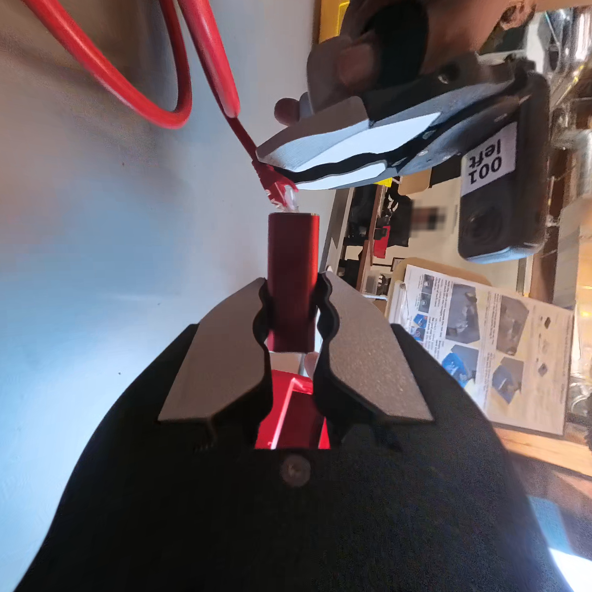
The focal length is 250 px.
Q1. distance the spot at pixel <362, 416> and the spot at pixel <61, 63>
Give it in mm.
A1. 154 mm.

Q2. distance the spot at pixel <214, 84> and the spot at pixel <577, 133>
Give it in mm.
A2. 4743 mm.

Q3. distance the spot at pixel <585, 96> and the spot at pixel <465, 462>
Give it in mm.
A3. 5533 mm.

